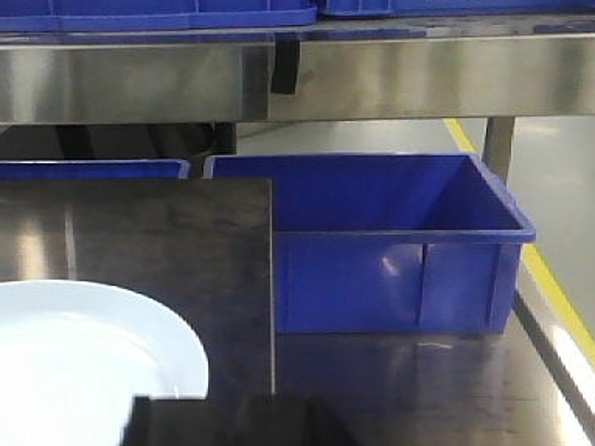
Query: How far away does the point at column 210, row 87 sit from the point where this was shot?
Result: 55.8 centimetres
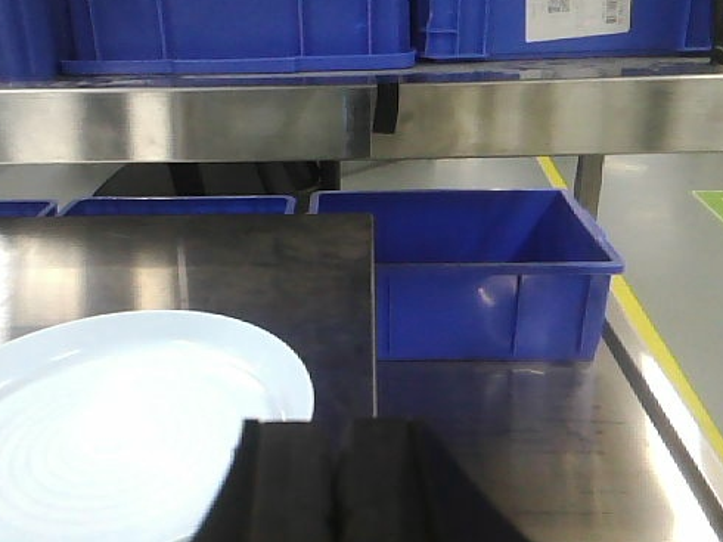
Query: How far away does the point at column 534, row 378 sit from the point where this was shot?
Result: 107.5 centimetres
